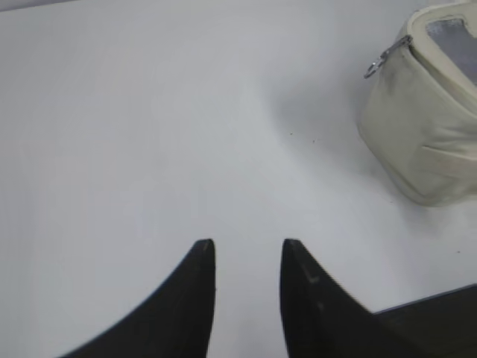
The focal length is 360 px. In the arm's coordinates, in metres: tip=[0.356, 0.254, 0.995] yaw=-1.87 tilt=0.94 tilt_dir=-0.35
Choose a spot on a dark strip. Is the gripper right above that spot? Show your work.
Dark strip: at (435, 297)
Where the gripper would land: (220, 355)
Offset right in the picture ≈ 0.198 m
Offset up in the picture ≈ 0.051 m
Picture right, in the arm's axes = (cos(yaw), sin(yaw)) = (cos(-1.87), sin(-1.87)) = (-0.295, -0.956)
Picture up, in the arm's axes = (-sin(yaw), cos(yaw)) = (0.956, -0.295)
Move = offset right × picture right + offset up × picture up = 0.198 × (-0.295, -0.956) + 0.051 × (0.956, -0.295) = (-0.010, -0.204) m
New position = tip + move = (0.356, 0.254) + (-0.010, -0.204) = (0.346, 0.050) m
Distance to move = √((-0.010)² + (-0.204)²) = 0.204 m
Lined up (within 0.02 m)? 0.204 ≥ 0.02, so no
